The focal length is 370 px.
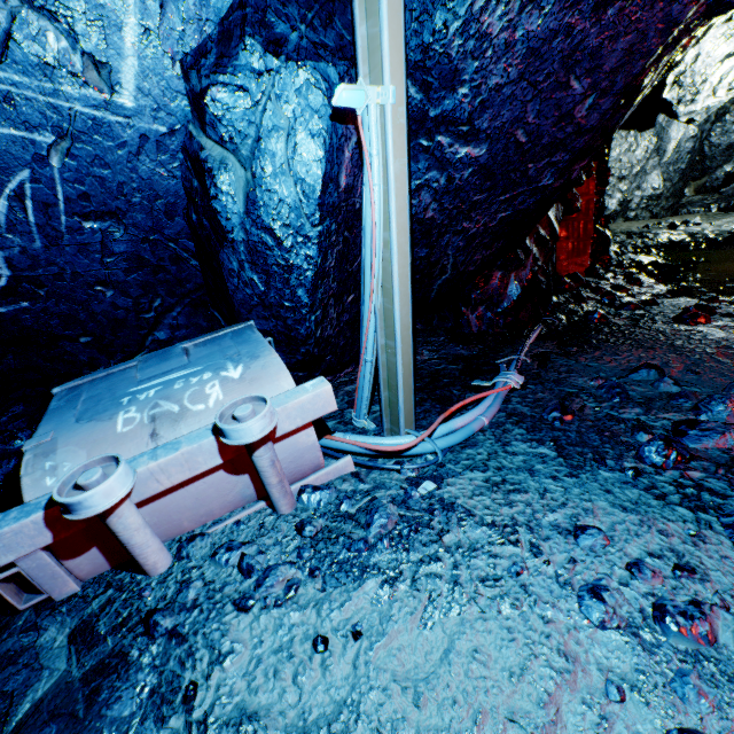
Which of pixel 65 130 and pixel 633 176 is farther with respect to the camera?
pixel 633 176

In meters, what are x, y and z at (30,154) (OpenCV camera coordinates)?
(-1.79, -1.13, 1.95)

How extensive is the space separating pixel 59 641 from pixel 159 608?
46 cm

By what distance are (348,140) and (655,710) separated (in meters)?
2.86

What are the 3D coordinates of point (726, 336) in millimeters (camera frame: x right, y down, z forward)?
(3327, -281, 3396)

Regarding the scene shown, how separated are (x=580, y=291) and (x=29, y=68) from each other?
5.85 metres

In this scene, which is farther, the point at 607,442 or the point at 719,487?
the point at 607,442

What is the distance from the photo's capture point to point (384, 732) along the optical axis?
3.61 feet

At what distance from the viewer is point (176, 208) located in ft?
8.09

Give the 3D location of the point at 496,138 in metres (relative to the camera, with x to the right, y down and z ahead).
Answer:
(0.84, -1.50, 2.40)

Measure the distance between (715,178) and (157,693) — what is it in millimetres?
18530

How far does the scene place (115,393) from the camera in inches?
85.4

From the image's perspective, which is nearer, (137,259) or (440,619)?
(440,619)

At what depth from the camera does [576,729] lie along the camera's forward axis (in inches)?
41.3

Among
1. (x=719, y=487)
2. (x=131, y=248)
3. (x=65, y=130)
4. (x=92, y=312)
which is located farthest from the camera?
(x=92, y=312)

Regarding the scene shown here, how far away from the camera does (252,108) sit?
80.6 inches

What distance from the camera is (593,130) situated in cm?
251

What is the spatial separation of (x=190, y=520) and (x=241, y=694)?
0.91 m

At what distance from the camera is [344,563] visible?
1.66 metres

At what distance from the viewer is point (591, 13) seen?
186 centimetres

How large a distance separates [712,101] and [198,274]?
1307cm

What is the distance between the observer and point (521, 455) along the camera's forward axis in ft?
7.15

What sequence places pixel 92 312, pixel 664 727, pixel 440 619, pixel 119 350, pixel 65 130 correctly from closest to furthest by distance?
pixel 664 727, pixel 440 619, pixel 65 130, pixel 92 312, pixel 119 350
